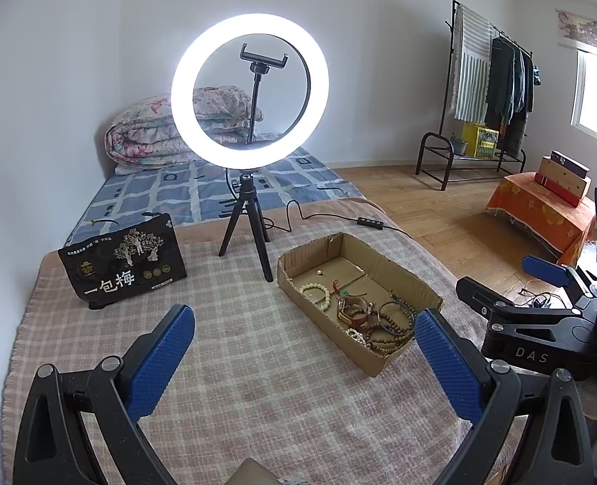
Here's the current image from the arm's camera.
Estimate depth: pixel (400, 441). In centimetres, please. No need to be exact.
The camera is 26 cm from pixel (400, 441).
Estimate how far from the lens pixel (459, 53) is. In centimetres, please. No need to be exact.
It's about 130 cm away.
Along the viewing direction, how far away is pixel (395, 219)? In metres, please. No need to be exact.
Looks like 1.39 m.
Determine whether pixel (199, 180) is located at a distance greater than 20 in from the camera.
yes
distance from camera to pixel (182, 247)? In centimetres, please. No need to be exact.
59 cm.
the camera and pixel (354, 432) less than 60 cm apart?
yes
